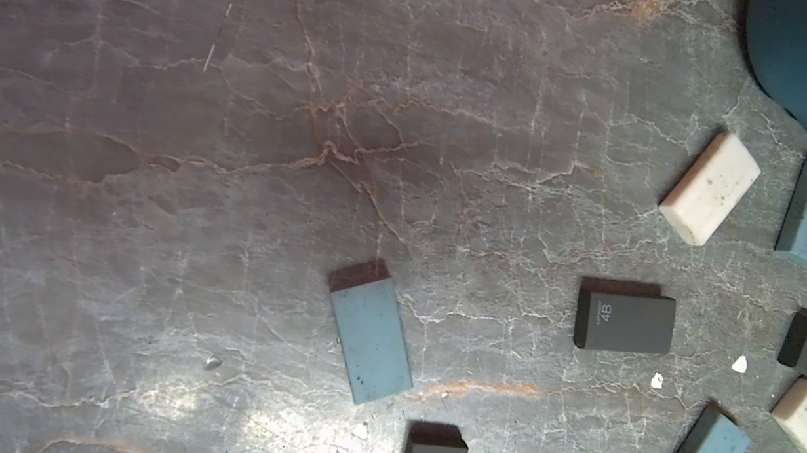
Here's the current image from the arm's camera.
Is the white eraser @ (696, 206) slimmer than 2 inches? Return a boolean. true
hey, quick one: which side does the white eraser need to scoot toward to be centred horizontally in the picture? left
